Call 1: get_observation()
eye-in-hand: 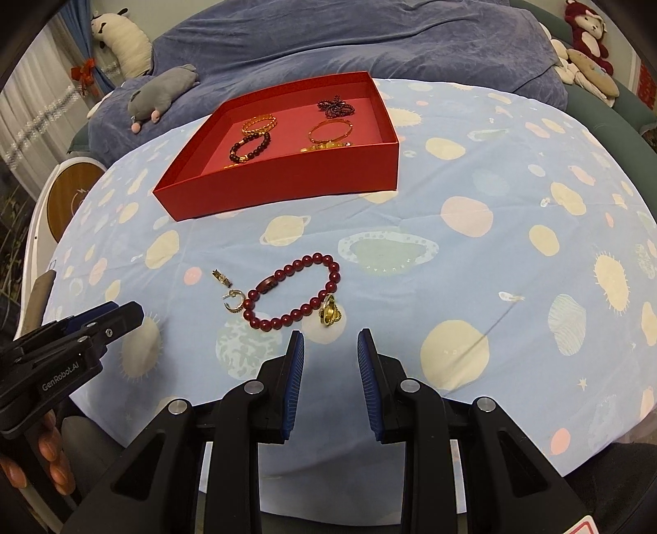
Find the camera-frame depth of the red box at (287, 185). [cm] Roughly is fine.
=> Somewhere near 21 cm.
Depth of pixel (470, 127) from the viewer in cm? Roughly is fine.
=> Close to 26 cm.
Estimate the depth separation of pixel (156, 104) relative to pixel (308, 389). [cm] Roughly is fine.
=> By about 59 cm.
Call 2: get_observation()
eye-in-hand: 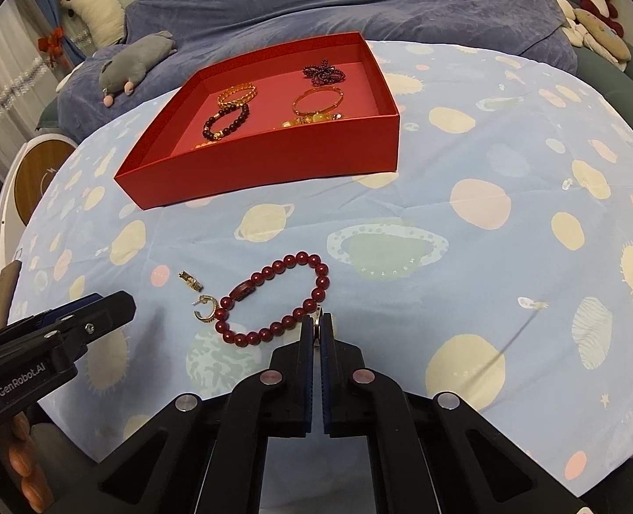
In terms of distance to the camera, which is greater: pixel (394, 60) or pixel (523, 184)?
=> pixel (394, 60)
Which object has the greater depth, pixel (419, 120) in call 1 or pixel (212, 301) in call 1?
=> Pixel (419, 120) in call 1, it's more distant.
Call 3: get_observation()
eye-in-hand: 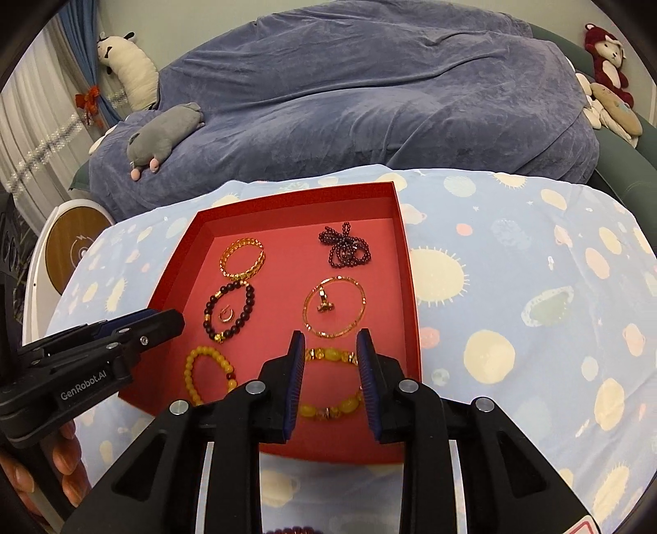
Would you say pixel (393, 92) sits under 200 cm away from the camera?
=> Yes
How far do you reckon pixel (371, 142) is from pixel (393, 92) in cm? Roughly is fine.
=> Straight line: 31 cm.
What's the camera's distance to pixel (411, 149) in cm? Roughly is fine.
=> Depth: 66 cm.
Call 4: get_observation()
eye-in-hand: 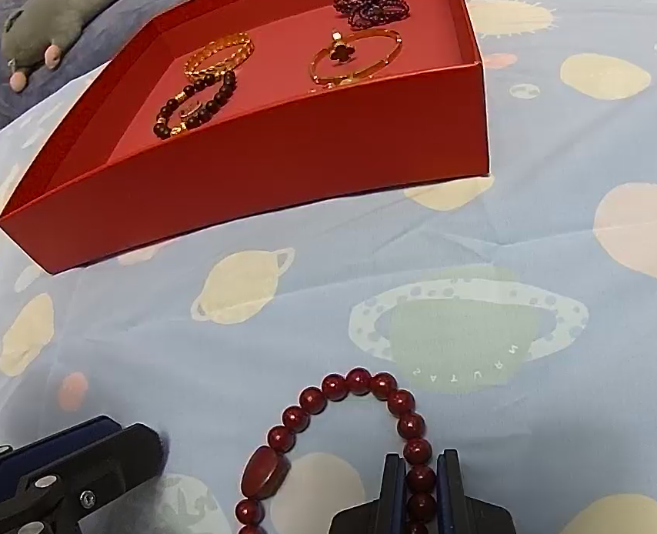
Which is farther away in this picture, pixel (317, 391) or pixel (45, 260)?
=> It's pixel (45, 260).
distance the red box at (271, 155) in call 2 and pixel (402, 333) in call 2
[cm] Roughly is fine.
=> Approximately 14 cm.
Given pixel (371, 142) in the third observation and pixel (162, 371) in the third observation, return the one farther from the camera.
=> Probably pixel (371, 142) in the third observation.
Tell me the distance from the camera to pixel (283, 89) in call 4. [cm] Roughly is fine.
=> That's 27 cm.
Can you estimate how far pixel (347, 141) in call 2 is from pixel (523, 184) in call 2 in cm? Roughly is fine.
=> About 14 cm apart.
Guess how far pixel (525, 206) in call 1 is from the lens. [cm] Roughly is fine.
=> It's about 18 cm away.
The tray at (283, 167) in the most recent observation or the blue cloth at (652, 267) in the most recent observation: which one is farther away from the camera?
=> The tray is the farther one.
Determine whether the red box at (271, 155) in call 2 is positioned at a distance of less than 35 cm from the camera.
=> Yes
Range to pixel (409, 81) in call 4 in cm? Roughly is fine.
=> Approximately 14 cm.
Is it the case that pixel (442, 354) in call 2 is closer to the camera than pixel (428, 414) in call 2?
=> No
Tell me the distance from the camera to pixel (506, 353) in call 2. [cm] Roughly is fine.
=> The camera is 11 cm from pixel (506, 353) in call 2.
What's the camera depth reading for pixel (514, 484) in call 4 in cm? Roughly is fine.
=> That's 11 cm.
